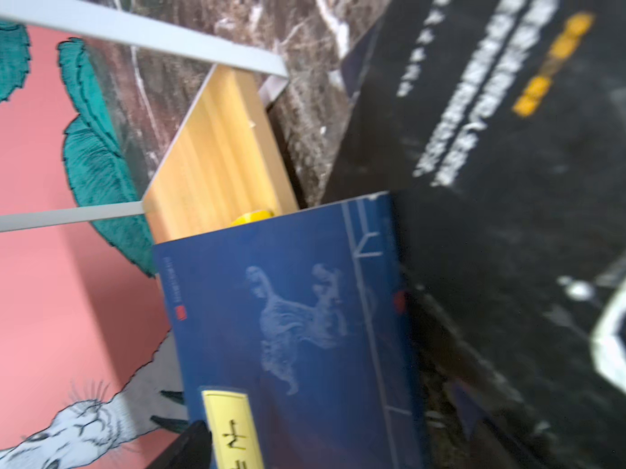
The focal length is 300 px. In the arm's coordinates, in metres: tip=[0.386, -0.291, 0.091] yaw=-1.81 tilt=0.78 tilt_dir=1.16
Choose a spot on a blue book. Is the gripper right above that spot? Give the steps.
Blue book: at (285, 294)
Where the gripper would land: (370, 406)
Error right in the image ≈ -0.038 m
Error up in the image ≈ 0.030 m
Image right, in the arm's axes = (cos(yaw), sin(yaw)) = (cos(-1.81), sin(-1.81)) = (-0.237, -0.972)
Image up, in the arm's axes = (-sin(yaw), cos(yaw)) = (0.972, -0.237)
Move = error right * image right + error up * image up = -0.038 * (-0.237, -0.972) + 0.030 * (0.972, -0.237) = (0.038, 0.030) m
New position = tip + move = (0.386, -0.291) + (0.038, 0.030) = (0.424, -0.261) m
Length of the move = sqrt(0.038^2 + 0.030^2) = 0.048 m
Lined up (within 0.02 m)? 0.048 >= 0.02, so no
